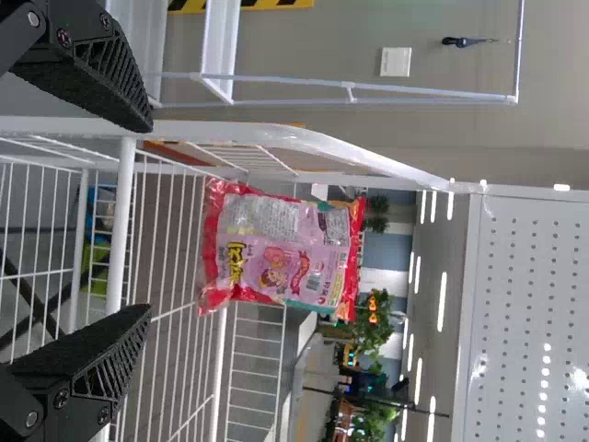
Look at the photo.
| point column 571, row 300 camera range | 0.467m |
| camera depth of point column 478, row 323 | 0.485m |
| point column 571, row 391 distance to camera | 0.464m |
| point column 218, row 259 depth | 0.461m |
